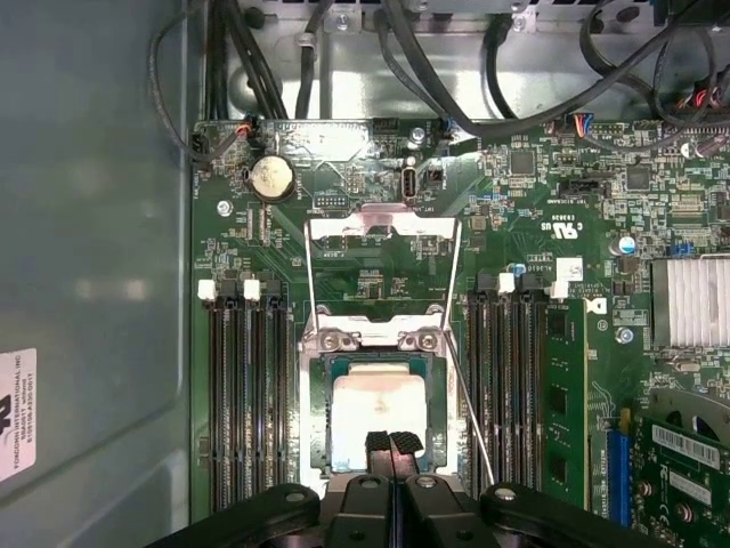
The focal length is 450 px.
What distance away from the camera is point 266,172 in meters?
0.215

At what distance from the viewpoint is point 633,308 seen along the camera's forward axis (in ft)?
0.725

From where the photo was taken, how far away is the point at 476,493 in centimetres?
21.5

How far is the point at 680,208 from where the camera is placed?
0.223 m

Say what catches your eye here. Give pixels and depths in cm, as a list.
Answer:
- open cpu cover (382, 220): 17.4 cm

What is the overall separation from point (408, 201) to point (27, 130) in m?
0.152

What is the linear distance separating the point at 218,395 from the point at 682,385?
22.5cm

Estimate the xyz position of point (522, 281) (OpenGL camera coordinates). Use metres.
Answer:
(0.072, -0.001, -0.202)

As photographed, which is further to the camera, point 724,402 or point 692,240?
point 692,240

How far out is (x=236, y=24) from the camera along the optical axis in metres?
0.228

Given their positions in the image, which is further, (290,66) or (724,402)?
(290,66)

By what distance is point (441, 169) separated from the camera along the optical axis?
220mm

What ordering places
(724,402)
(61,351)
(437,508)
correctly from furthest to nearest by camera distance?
(724,402) → (61,351) → (437,508)

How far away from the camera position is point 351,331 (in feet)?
0.702

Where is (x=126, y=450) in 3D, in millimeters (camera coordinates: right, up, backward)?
(-85, -62, -162)

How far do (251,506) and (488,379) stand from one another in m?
0.145

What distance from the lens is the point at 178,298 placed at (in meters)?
0.211

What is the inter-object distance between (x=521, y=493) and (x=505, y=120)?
17.8cm
